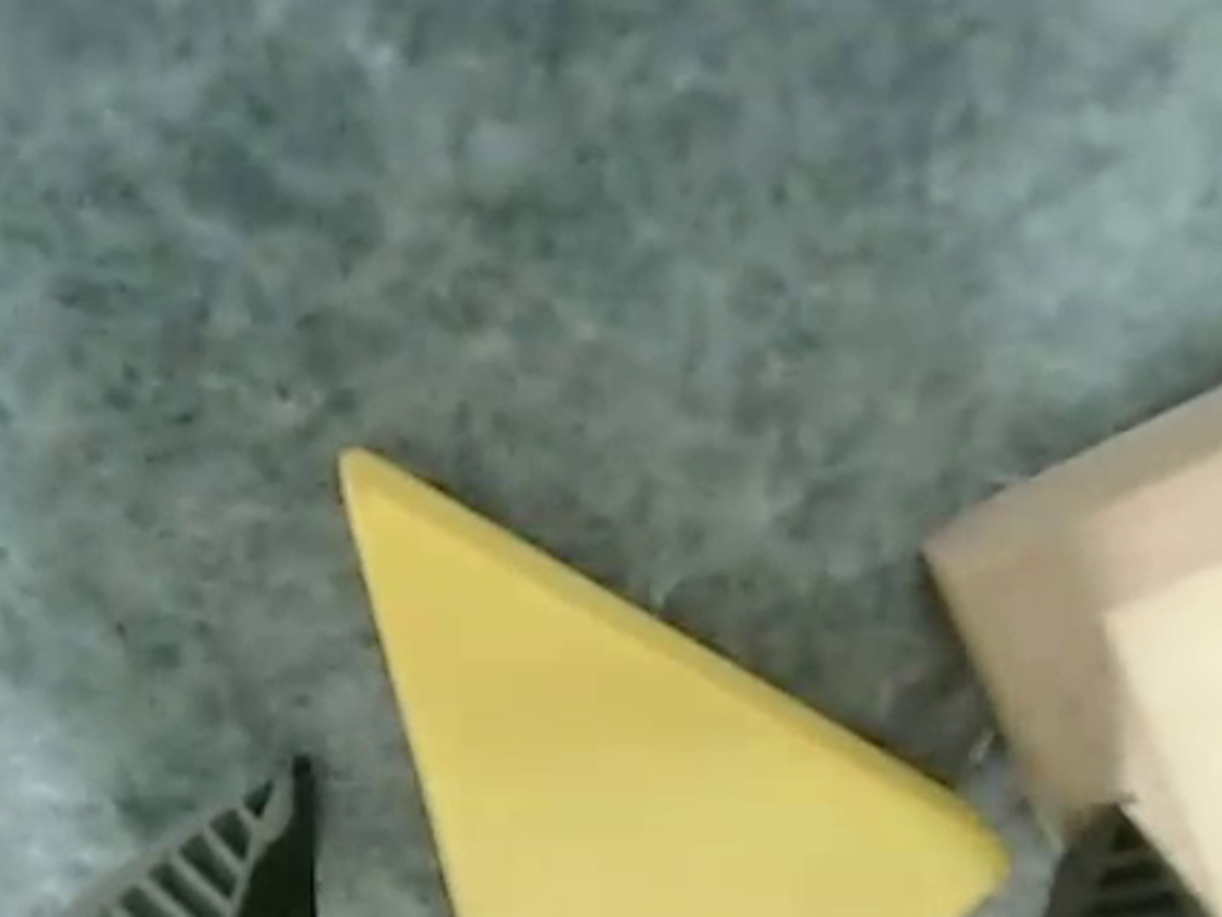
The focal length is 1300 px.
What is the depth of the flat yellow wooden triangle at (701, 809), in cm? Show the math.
Physical size ≈ 4.4 cm
Opposite edges: (443, 878), (893, 758)
Size in pixels = sqrt((893 - 443)^2 + (878 - 758)^2) = 466 px
Depth = focal length * physical size / size in pixels = 1300 * 4.4 / 466 = 12.3 cm
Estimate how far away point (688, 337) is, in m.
0.109
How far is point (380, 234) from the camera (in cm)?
10.5
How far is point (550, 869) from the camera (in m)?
0.119
